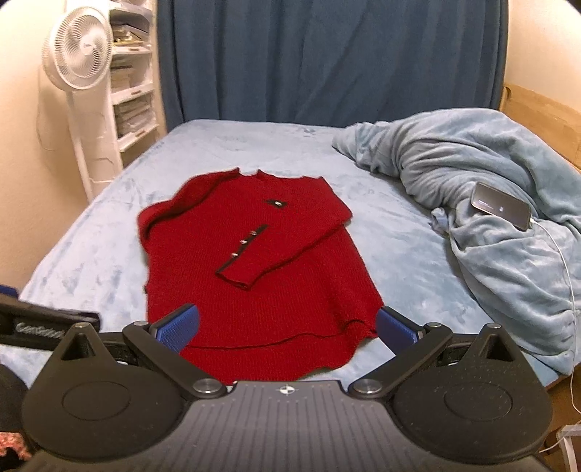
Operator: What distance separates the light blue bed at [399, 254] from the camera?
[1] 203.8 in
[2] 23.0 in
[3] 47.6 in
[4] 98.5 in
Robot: [2]
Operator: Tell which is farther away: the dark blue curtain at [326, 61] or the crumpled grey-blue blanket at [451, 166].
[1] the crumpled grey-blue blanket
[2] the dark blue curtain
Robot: [2]
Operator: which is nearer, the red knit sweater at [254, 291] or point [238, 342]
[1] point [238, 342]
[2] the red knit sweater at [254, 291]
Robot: [1]
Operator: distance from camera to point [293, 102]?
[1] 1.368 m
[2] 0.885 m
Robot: [1]
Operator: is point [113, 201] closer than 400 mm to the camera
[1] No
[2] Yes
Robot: [1]
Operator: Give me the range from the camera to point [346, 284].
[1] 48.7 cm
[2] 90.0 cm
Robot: [1]
